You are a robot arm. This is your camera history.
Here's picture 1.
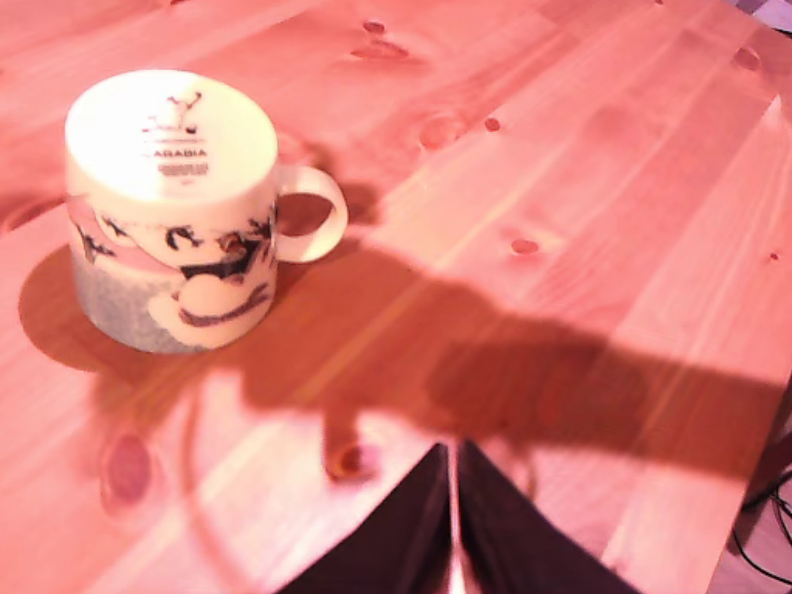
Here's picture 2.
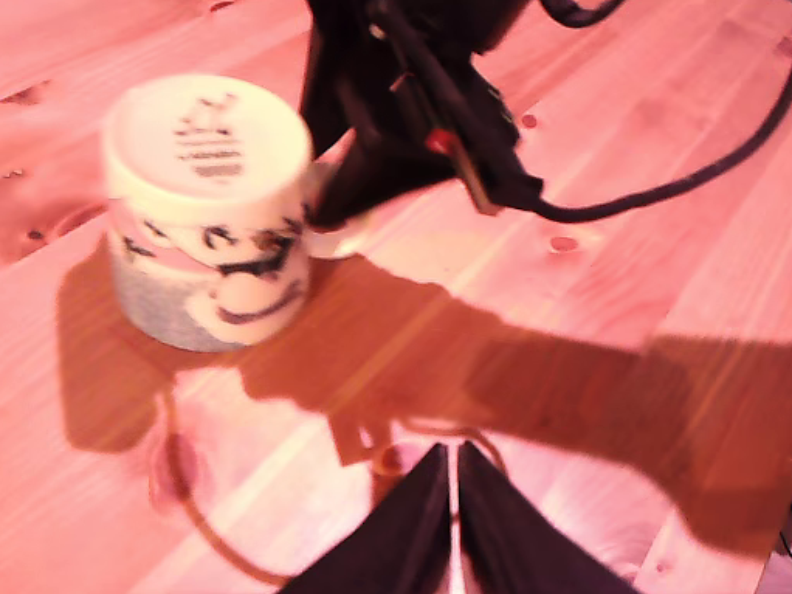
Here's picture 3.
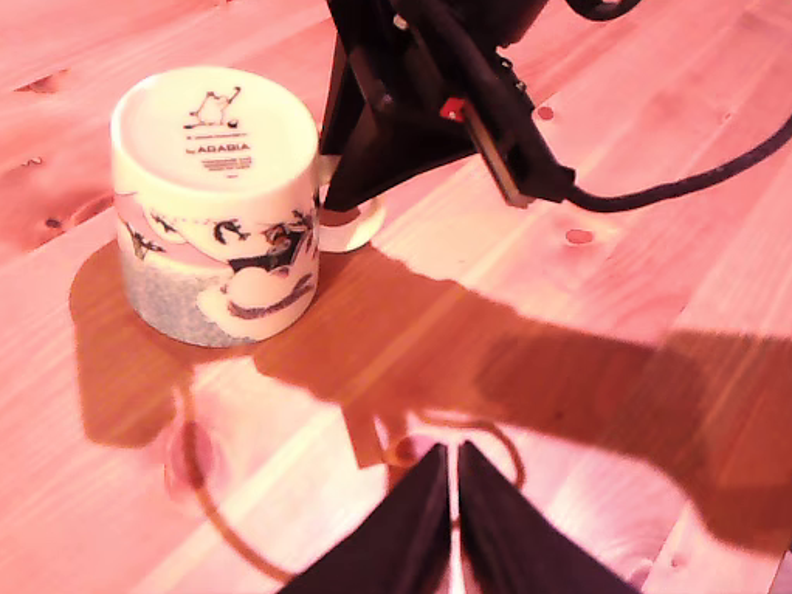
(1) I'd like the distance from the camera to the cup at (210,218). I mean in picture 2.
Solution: 241 millimeters
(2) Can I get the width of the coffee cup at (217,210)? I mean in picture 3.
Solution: 98 millimeters
